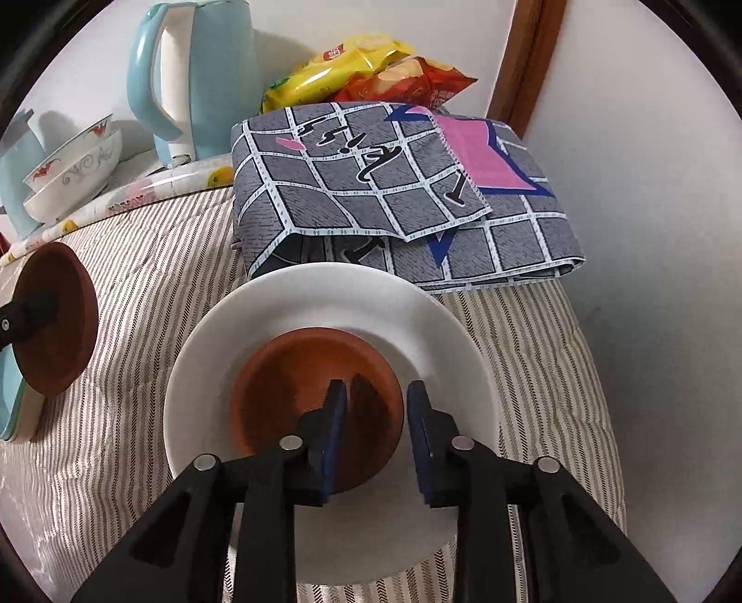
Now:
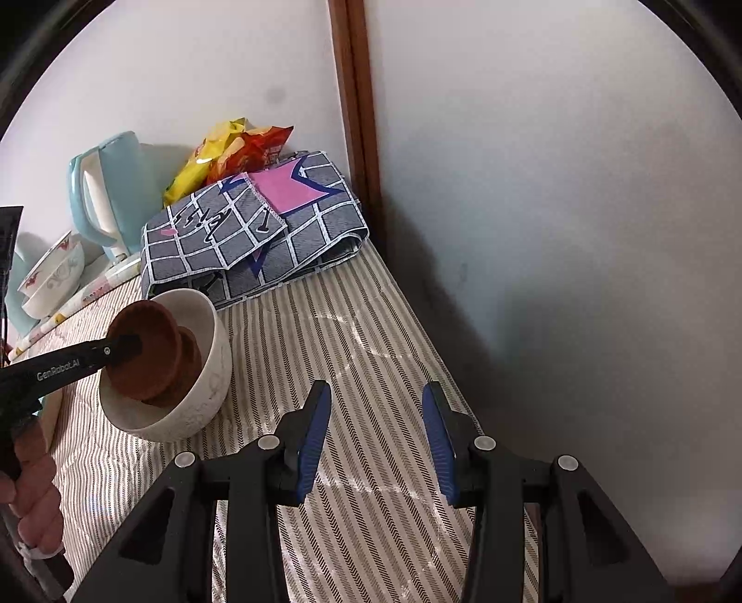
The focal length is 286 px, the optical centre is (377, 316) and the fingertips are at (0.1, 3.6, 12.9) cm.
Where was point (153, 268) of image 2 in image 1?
[285, 199]
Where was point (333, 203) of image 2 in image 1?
[548, 208]
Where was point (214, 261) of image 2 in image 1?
[382, 219]
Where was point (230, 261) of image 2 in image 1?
[410, 230]
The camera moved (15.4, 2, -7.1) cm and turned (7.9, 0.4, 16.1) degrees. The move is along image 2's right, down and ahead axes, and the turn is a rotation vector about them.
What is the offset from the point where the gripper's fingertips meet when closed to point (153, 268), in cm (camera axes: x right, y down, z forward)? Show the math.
In image 1: (285, 199)
Lens distortion: too large to triangulate
Depth ≈ 20.9 cm
Right of the camera ≈ -21.4 cm
Down from the camera ≈ -4.6 cm
From the fingertips = (right, down, depth) − fingertips = (-21.4, -4.6, 20.9) − (0.1, 3.6, 12.9) = (-21.5, -8.2, 8.0) cm
Would closing now pinch that exact spot? no
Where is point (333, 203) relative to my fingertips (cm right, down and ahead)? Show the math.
In image 1: (548, 208)
Lens distortion: too large to triangulate
Depth ≈ 27.2 cm
Right of the camera ≈ -4.4 cm
Down from the camera ≈ -11.5 cm
From the fingertips = (right, down, depth) − fingertips = (-4.4, -11.5, 27.2) − (0.1, 3.6, 12.9) = (-4.5, -15.1, 14.3) cm
Would closing now pinch that exact spot? no
